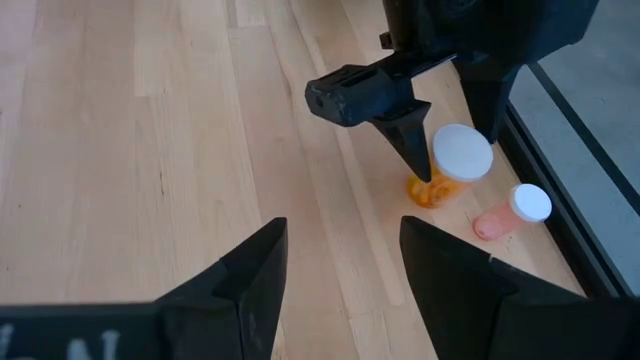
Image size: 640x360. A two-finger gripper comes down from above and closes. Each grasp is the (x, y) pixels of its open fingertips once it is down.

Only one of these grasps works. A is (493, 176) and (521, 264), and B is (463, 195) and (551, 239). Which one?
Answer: A

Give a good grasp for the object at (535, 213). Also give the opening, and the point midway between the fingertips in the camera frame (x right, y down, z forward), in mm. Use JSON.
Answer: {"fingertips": [[485, 190], [528, 245]], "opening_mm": 50, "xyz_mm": [142, 28, 247]}

